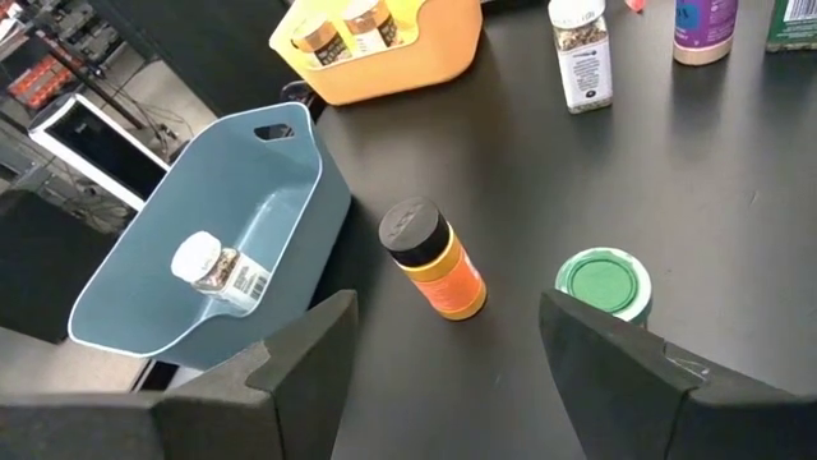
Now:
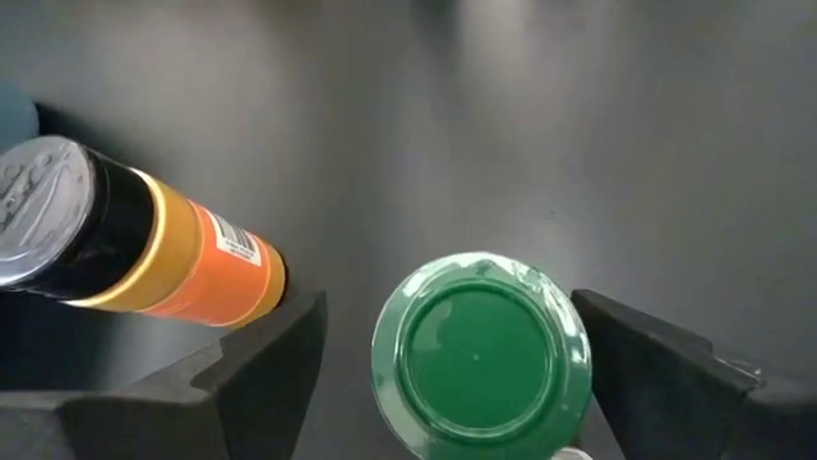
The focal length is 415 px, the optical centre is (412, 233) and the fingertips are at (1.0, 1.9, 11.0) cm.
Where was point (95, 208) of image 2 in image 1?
[436, 229]
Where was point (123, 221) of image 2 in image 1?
[436, 239]
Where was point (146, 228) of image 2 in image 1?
[444, 243]
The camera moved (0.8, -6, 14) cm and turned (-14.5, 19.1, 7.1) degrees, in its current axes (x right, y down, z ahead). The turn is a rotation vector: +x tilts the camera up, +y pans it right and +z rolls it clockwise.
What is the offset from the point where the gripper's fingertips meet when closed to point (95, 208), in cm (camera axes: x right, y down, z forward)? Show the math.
Same point in image 1: (436, 229)
Lens distortion: small
Without the rotation = (436, 229) rotated by (14.5, -19.1, -7.1) degrees = (285, 124)
Disparity in x = 285 − 95 = 190 px
Pixels from centre = 285 − 412 = -127 px
Depth = (focal length × move right − pixels from centre × move ahead) / disparity = (415 × 0.8 − (-127) × 14) / 190 = (332 − (-1778)) / 190 = 2110 / 190 = 11.1 cm
Right of the camera = (x − centre x) × depth / focal length = (95 − 412) × 11.1 / 415 = -8.5 cm
Down from the camera = (y − centre y) × depth / focal length = (208 − 233) × 11.1 / 415 = -0.7 cm
From the fingertips = (right, down, depth) − fingertips = (-8.5, -0.7, 11.1) − (1.0, 1.9, 11.0) = (-9.5, -2.6, 0.1) cm
Between the fingers? no
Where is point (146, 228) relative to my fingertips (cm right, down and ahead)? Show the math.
Same point in image 1: (444, 243)
Lens distortion: small
Without the rotation = (444, 243) rotated by (14.5, -19.1, -7.1) degrees = (296, 139)
Disparity in x = 296 − 146 = 150 px
Pixels from centre = 296 − 412 = -116 px
Depth = (focal length × move right − pixels from centre × move ahead) / disparity = (415 × 0.8 − (-116) × 14) / 150 = (332 − (-1624)) / 150 = 1956 / 150 = 13.0 cm
Right of the camera = (x − centre x) × depth / focal length = (146 − 412) × 13.0 / 415 = -8.3 cm
Down from the camera = (y − centre y) × depth / focal length = (228 − 233) × 13.0 / 415 = -0.2 cm
From the fingertips = (right, down, depth) − fingertips = (-8.3, -0.2, 13.0) − (1.0, 1.9, 11.0) = (-9.3, -2.1, 2.0) cm
Between the fingers? no
